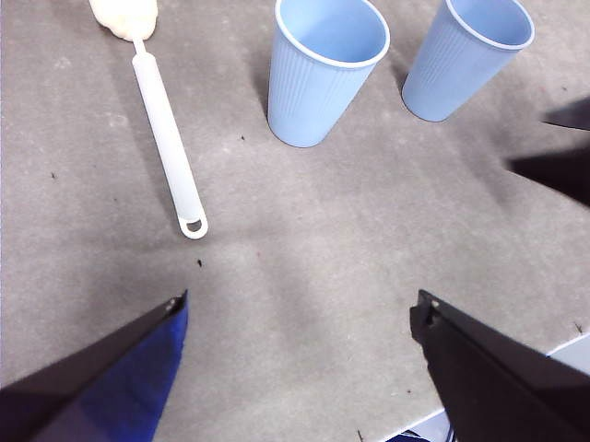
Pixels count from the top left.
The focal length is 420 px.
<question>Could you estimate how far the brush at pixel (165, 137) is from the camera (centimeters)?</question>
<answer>around 31.8 centimeters</answer>
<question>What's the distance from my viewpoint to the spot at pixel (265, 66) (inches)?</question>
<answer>around 15.9 inches</answer>
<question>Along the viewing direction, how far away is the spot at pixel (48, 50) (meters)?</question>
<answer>around 0.350 meters</answer>
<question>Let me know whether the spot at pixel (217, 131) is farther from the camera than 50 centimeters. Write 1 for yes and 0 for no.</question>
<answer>0</answer>
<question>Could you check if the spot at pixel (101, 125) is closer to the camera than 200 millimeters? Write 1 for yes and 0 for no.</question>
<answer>0</answer>
